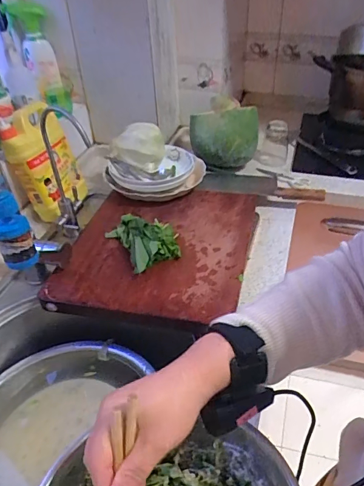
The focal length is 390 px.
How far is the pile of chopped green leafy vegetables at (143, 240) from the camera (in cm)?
75.5
